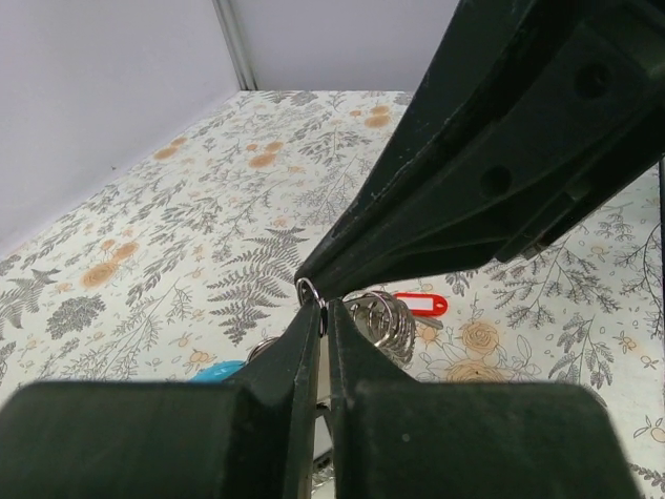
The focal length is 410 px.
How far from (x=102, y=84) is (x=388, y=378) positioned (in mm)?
724

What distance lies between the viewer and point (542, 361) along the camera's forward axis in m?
0.28

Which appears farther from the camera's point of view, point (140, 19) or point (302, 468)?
point (140, 19)

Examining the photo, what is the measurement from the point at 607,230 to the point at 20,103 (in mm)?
710

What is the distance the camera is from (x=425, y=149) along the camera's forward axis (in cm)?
12.1

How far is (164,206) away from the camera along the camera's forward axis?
547mm

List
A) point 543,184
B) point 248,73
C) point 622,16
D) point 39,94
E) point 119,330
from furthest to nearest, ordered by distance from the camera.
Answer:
point 248,73
point 39,94
point 119,330
point 543,184
point 622,16

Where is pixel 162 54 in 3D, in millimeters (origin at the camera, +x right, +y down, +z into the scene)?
(-298, -342, 714)

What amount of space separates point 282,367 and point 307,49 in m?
0.81

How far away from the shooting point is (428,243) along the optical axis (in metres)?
0.14

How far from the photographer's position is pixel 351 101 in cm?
69.3

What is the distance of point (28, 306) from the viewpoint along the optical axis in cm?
44.2

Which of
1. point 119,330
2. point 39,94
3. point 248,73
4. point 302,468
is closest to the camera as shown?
point 302,468

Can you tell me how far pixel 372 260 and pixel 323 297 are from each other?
0.078 feet

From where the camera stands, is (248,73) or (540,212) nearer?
(540,212)

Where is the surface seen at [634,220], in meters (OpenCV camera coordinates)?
(0.272, -0.026, 0.364)

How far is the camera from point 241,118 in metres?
0.73

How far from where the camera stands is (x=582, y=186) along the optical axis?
0.428ft

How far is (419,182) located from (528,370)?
21.2cm

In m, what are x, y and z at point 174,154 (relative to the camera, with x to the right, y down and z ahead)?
(-0.257, -0.154, 0.668)

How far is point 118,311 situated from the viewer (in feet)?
1.33

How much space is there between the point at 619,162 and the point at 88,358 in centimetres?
41.2

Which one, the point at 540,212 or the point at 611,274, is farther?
the point at 611,274
